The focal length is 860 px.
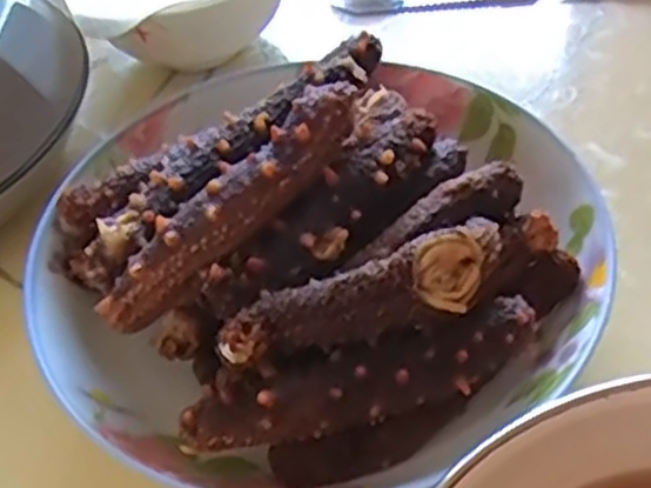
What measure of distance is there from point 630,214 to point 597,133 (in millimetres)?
47

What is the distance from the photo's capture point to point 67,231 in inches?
11.89

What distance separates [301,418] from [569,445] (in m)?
0.075

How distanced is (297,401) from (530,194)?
130 millimetres

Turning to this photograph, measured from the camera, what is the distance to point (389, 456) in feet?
0.843

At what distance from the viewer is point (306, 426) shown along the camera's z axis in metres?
0.240

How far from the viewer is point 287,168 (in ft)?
0.884

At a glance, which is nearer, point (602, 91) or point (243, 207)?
point (243, 207)

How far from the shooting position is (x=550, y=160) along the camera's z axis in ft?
1.028

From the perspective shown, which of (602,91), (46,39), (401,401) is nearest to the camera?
(401,401)

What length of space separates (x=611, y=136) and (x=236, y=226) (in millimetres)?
188

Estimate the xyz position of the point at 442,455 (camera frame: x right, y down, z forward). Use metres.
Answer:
(0.036, 0.064, 0.260)

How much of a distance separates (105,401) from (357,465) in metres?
0.084

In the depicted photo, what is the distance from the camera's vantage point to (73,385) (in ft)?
0.870

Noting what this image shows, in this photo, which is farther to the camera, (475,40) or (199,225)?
(475,40)

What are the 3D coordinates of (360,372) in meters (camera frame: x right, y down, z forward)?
(0.010, 0.036, 0.241)

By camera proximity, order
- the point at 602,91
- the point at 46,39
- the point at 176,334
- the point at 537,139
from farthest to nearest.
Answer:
the point at 602,91, the point at 46,39, the point at 537,139, the point at 176,334

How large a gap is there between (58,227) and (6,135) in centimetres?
5.1

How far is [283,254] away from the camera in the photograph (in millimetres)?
262

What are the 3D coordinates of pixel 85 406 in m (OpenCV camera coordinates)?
(-0.073, 0.049, 0.259)

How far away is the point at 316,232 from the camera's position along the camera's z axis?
0.266 metres

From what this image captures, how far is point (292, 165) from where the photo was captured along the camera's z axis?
0.270 metres

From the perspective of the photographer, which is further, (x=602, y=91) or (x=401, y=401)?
(x=602, y=91)
